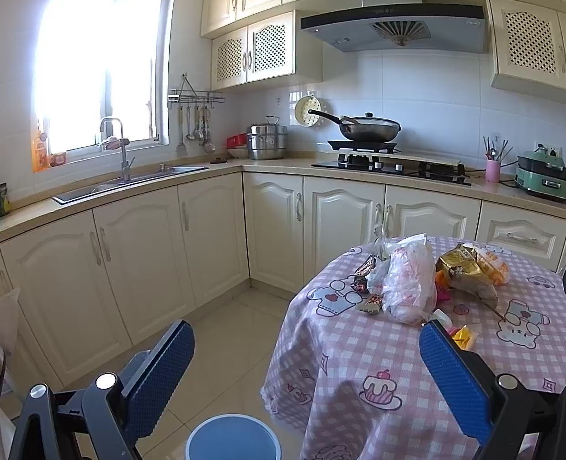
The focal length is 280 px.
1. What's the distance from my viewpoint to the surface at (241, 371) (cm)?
~112.7cm
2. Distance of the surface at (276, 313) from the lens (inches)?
~60.9in
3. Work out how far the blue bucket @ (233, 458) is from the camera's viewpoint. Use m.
~0.658m
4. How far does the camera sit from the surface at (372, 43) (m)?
~1.358m
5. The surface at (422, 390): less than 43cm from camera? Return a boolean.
true
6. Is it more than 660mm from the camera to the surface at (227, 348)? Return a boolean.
true
